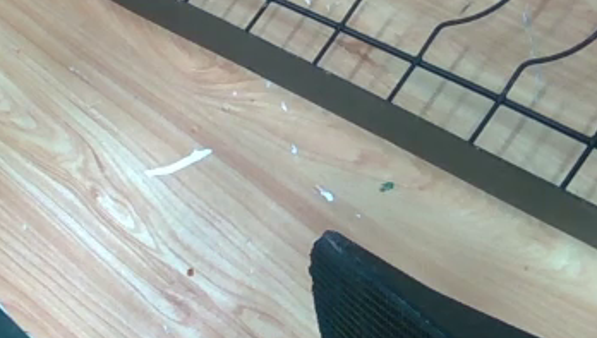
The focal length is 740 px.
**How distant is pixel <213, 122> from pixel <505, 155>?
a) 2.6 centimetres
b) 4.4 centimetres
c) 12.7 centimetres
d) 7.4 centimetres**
c)

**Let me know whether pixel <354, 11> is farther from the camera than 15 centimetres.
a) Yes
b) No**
a)

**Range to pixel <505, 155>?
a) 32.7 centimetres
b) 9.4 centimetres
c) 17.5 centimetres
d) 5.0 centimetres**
a)

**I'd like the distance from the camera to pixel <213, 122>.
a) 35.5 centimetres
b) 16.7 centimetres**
a)

